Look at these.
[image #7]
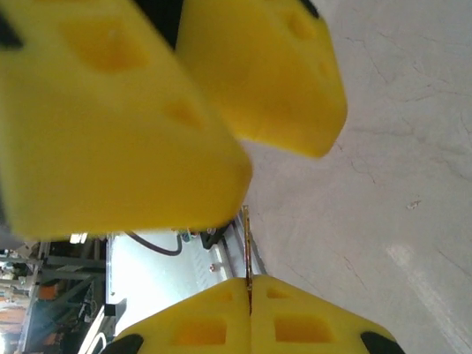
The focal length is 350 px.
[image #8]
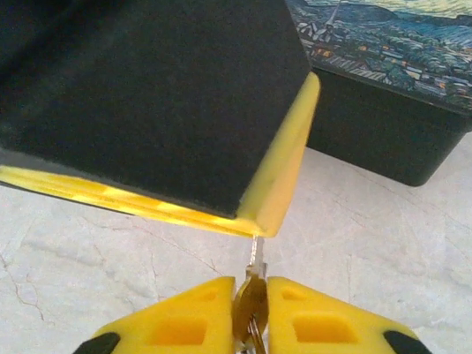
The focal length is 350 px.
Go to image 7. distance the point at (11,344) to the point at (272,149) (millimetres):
3330
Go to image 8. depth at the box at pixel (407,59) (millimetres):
201
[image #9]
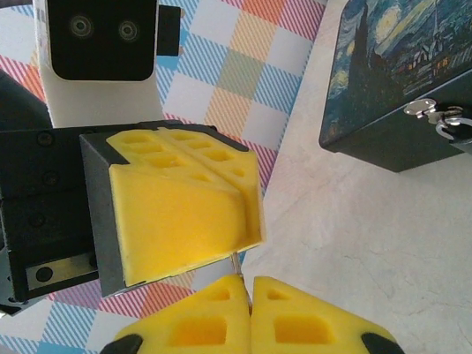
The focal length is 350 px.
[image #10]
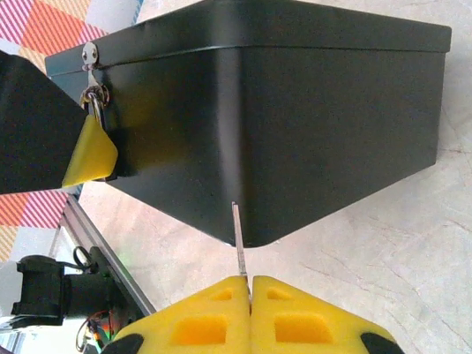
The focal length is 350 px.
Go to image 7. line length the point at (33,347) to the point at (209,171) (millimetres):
4076
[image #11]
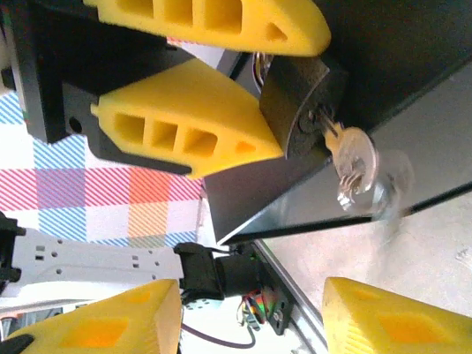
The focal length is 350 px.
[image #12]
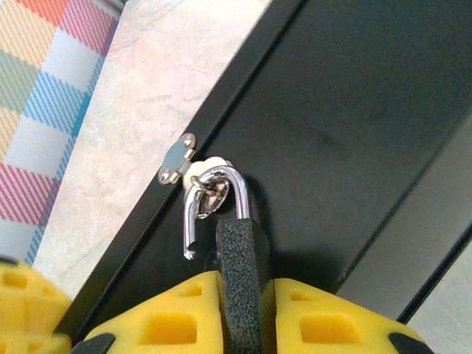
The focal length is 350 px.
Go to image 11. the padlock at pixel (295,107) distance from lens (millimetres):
99
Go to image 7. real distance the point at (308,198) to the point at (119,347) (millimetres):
290
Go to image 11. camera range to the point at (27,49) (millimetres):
107
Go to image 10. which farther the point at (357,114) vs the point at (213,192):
point at (357,114)
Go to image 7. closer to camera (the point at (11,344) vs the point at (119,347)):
point at (119,347)
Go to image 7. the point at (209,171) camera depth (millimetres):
52
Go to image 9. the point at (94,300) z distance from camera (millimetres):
733
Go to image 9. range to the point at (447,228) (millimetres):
266
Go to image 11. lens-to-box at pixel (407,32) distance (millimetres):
78
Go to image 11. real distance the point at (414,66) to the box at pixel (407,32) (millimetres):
8
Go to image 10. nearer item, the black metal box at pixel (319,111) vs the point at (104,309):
black metal box at pixel (319,111)
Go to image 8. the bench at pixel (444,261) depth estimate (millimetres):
226
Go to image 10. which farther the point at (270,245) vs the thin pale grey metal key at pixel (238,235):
point at (270,245)
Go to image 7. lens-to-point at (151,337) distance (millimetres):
65
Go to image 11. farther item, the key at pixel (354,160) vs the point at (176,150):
point at (176,150)
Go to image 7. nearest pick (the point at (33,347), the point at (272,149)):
point at (272,149)
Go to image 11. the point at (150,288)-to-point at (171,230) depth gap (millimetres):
747
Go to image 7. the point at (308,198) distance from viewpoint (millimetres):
337
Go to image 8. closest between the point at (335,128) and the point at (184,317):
point at (184,317)
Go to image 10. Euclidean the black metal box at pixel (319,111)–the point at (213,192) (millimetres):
51
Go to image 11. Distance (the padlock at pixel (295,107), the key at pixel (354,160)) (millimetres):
24
